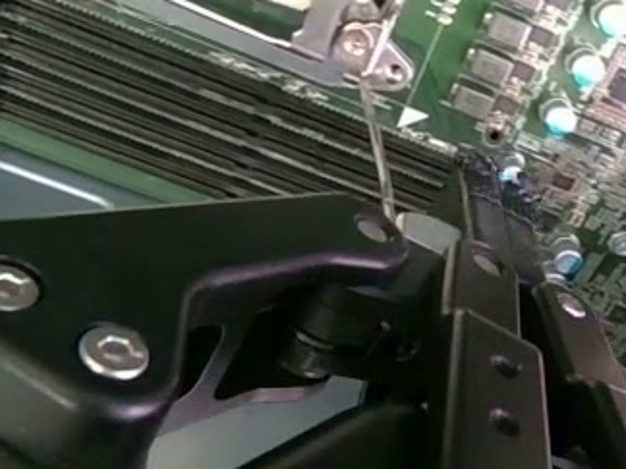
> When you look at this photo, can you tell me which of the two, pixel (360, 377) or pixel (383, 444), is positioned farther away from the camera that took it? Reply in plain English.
Pixel (360, 377) sits farther back.
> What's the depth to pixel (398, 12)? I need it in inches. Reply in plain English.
It's roughly 7.6 inches from the lens.
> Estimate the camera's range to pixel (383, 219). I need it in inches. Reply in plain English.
I'd say 4.6 inches.
